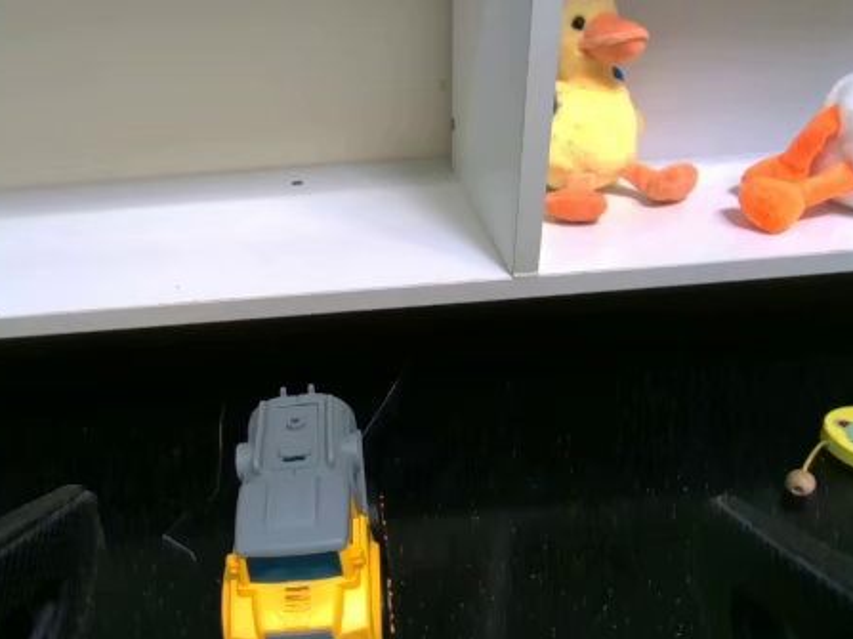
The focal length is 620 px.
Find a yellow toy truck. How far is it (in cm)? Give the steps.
Location: (302, 571)
Endpoints: (235, 539), (371, 533)
Apparent size = sqrt((371 - 235)^2 + (539 - 533)^2) = 136 px
Actual size: about 4.9 cm
Distance = focal length * actual size / apparent size = 620 * 4.9 / 136 = 22.3 cm
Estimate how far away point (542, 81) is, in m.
0.254
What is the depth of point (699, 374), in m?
0.376
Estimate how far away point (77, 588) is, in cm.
9.4
